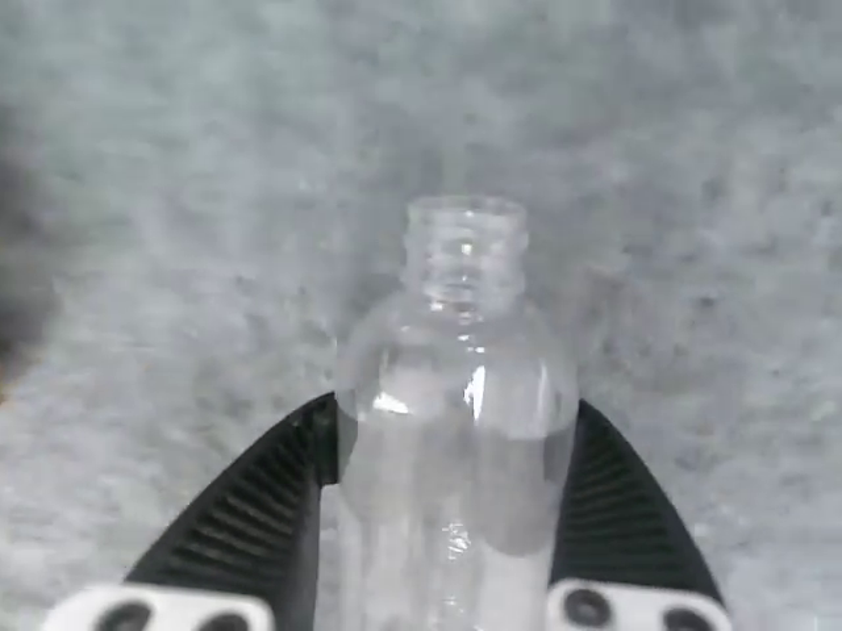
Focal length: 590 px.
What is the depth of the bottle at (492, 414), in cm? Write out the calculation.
Real size ≈ 4.8 cm
Edges: (340, 414), (575, 414)
Size in the image = 575 − 340 = 235 px
Distance = focal length × real size ÷ size in the image = 590 × 4.8 ÷ 235 = 12.1 cm
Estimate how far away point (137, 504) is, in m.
0.14
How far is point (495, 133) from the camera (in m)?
0.11
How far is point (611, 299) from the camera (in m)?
0.12
